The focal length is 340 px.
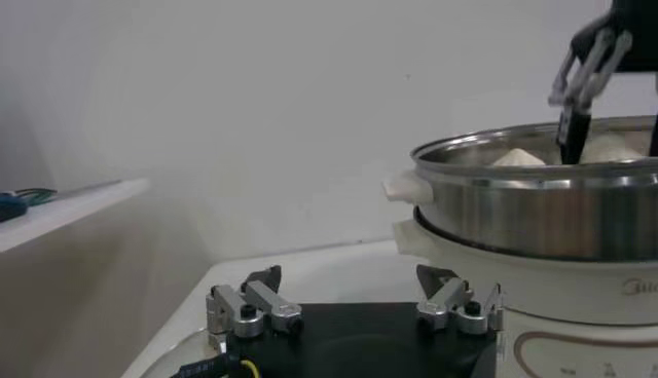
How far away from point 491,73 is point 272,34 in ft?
1.39

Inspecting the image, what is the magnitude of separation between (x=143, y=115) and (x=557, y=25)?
0.81 m

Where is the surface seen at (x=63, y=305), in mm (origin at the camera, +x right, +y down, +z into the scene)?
(-618, 260, 767)

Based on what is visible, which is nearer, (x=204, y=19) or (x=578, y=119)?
(x=578, y=119)

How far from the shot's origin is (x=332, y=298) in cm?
53.1

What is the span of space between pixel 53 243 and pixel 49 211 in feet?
1.24

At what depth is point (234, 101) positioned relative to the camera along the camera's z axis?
658 mm

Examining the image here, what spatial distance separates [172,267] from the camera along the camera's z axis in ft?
2.45

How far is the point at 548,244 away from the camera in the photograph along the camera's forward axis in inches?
9.86

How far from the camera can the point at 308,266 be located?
0.65 m

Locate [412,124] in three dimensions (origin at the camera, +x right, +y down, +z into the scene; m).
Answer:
(0.160, -0.134, 0.669)

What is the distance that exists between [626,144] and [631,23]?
229 millimetres

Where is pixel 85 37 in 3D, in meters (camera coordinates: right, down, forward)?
(-0.463, -0.291, 0.628)

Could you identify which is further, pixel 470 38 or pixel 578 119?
pixel 470 38

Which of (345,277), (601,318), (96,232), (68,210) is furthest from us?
(96,232)

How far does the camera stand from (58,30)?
0.62 meters

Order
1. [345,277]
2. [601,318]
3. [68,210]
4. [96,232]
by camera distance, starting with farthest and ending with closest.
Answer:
[96,232] > [345,277] > [68,210] > [601,318]

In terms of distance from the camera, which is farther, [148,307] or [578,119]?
[148,307]

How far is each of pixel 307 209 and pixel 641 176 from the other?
556 mm

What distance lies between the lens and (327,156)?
685 millimetres

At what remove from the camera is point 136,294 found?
2.507 feet

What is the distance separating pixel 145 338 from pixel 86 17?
691 mm

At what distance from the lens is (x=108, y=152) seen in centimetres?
68.1
